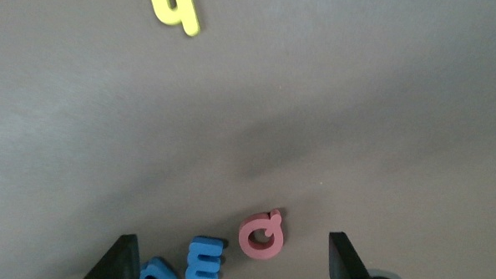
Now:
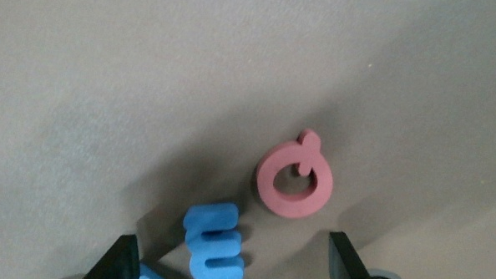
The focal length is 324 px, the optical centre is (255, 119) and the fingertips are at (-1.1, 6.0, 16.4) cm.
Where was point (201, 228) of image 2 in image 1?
[198, 252]
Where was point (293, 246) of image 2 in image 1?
[250, 274]
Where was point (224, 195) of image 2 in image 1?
[216, 235]
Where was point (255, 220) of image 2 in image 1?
[232, 254]
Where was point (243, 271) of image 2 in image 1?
out of view
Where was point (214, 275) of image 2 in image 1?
out of view
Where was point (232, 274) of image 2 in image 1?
out of view
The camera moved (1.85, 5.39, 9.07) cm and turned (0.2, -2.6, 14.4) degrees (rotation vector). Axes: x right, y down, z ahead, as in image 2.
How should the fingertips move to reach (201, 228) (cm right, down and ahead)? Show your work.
Same point in image 1: (198, 252)
Lens distortion: small
Corrected for the turn = (198, 252) rotated by (-0.2, 2.6, -14.4) degrees = (248, 261)
Shift in x = 248 - 201 = 47 px
Pixels from centre = 248 - 255 = -7 px
Depth = (focal length × move right - pixels from centre × move ahead) / shift = (324 × 1.85 - (-7) × 9.07) / 47 = (599.4 - (-63.49)) / 47 = 662.89 / 47 = 14.1 cm
Right of the camera = (x - centre x) × depth / focal length = (201 - 255) × 14.1 / 324 = -2.4 cm
Down from the camera = (y - centre y) × depth / focal length = (228 - 119) × 14.1 / 324 = 4.7 cm
Offset = (right, down, depth) - fingertips = (-2.4, 4.7, 14.1) - (-1.1, 6.0, 16.4) = (-1.3, -1.3, -2.3) cm
If I closed now, would that point be between the fingertips? maybe
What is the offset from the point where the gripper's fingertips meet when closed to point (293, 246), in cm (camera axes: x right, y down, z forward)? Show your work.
Same point in image 1: (250, 274)
Lens distortion: small
Corrected for the turn = (250, 274) rotated by (-0.2, 2.6, -14.4) degrees = (304, 270)
Shift in y = 270 - 246 = 24 px
Pixels from centre = 270 - 119 = 151 px
Depth = (focal length × move down - pixels from centre × move ahead) / shift = (324 × 5.39 - 151 × 9.07) / 24 = (1746.36 - 1369.57) / 24 = 376.79 / 24 = 15.7 cm
Right of the camera = (x - centre x) × depth / focal length = (293 - 255) × 15.7 / 324 = 1.8 cm
Down from the camera = (y - centre y) × depth / focal length = (246 - 119) × 15.7 / 324 = 6.2 cm
Offset = (right, down, depth) - fingertips = (1.8, 6.2, 15.7) - (-1.1, 6.0, 16.4) = (2.9, 0.2, -0.7) cm
If I closed now, would that point be between the fingertips? maybe
